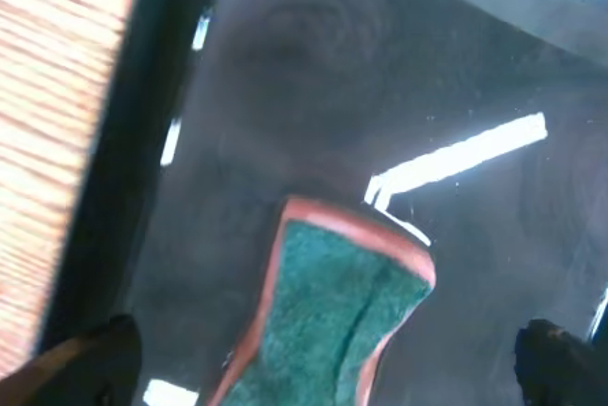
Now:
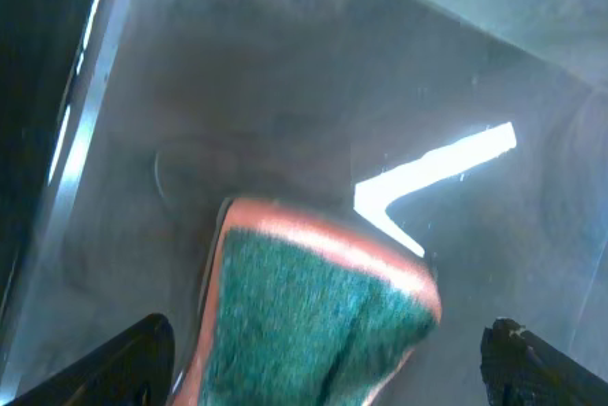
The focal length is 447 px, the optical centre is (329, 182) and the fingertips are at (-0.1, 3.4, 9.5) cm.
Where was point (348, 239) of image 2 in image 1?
[370, 228]
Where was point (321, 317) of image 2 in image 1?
[349, 283]
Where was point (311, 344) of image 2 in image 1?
[342, 301]
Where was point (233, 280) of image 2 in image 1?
[289, 255]
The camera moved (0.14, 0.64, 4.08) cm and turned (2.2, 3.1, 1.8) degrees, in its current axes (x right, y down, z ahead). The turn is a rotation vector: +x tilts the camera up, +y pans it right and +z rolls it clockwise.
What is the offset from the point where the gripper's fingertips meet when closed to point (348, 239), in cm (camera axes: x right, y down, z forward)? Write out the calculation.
Match in image 1: (370, 228)
Lens distortion: small
Without the rotation = (370, 228) rotated by (-2.2, -3.1, -1.8) degrees = (348, 244)
Parallax in y = 244 - 239 = 5 px, too small to triangulate
Depth by eye ≈ 9.5 cm
Right of the camera = (x - centre x) · depth / focal length = (348 - 329) · 9.5 / 447 = 0.4 cm
Down from the camera = (y - centre y) · depth / focal length = (239 - 182) · 9.5 / 447 = 1.2 cm
From the fingertips = (right, down, depth) - fingertips = (0.4, 1.2, 9.5) - (-0.1, 3.4, 9.5) = (0.5, -2.2, 0.0) cm
Between the fingers? no
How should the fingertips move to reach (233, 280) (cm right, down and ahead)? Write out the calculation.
Match in image 1: (289, 255)
Lens distortion: small
Without the rotation = (289, 255) rotated by (-2.2, -3.1, -1.8) degrees = (267, 275)
Parallax in x = 267 - 233 = 34 px
Pixels from centre = 267 - 329 = -62 px
Depth = (focal length · move right - pixels from centre · move ahead) / parallax = (447 · 0.14 - (-62) · 4.08) / 34 = (62.58 - (-252.96)) / 34 = 315.54 / 34 = 9.3 cm
Right of the camera = (x - centre x) · depth / focal length = (233 - 329) · 9.3 / 447 = -2.0 cm
Down from the camera = (y - centre y) · depth / focal length = (280 - 182) · 9.3 / 447 = 2.0 cm
From the fingertips = (right, down, depth) - fingertips = (-2.0, 2.0, 9.3) - (-0.1, 3.4, 9.5) = (-1.9, -1.4, -0.2) cm
Between the fingers? maybe
